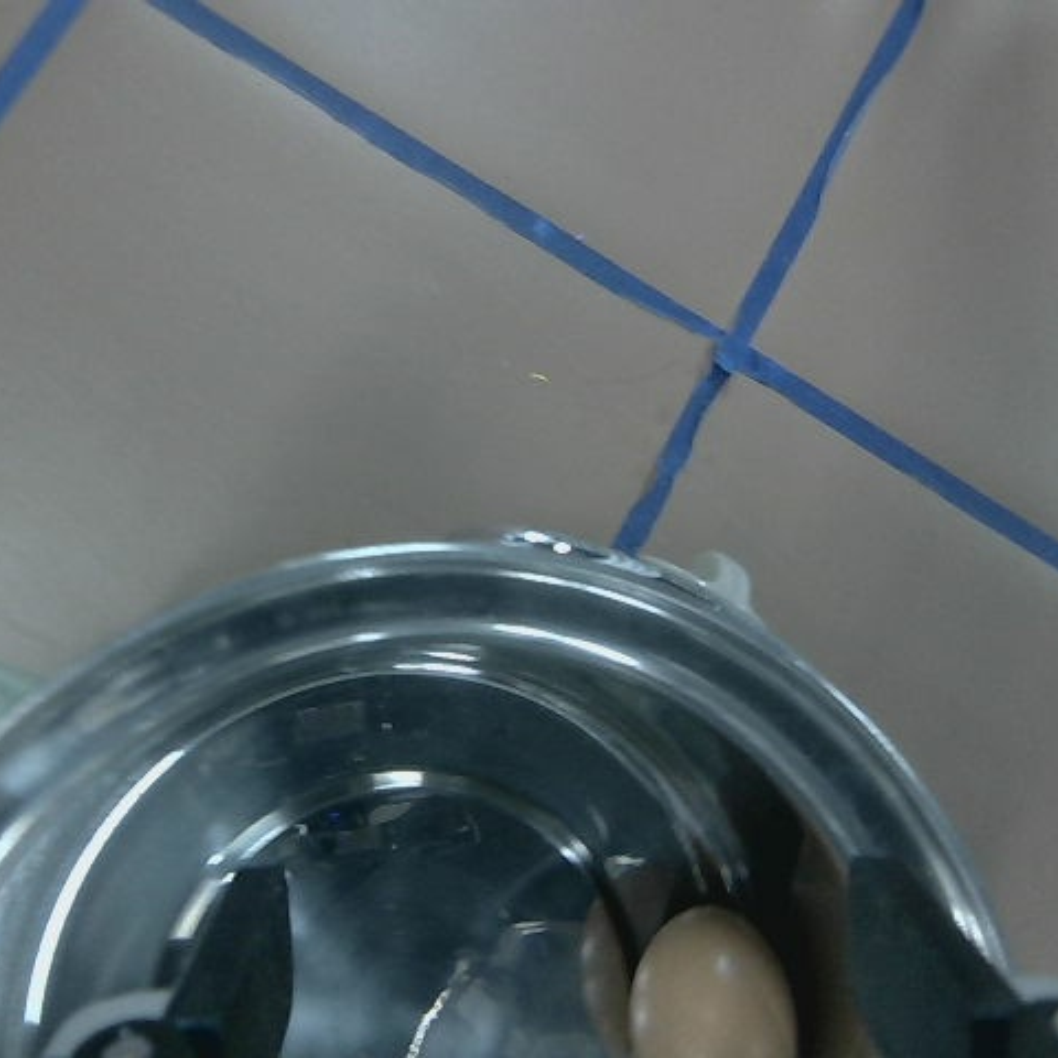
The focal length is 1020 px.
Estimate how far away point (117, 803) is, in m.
0.251
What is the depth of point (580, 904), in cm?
29.4
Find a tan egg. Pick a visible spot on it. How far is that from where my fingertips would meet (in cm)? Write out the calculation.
Where the fingertips would meet: pixel (565, 898), depth ≈ 16.0 cm
Tan egg: pixel (713, 997), depth ≈ 26.0 cm
Forward = object depth - fingertip depth = 26.0 - 16.0 = 10.0 cm
Right of the fingertips ≈ 4.5 cm
Down from the fingertips ≈ 6.2 cm
Straight-line distance = sqrt(forward^2 + right^2 + down^2) = sqrt(10.0^2 + 4.5^2 + 6.2^2) = 12.6 cm
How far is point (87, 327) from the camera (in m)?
0.333
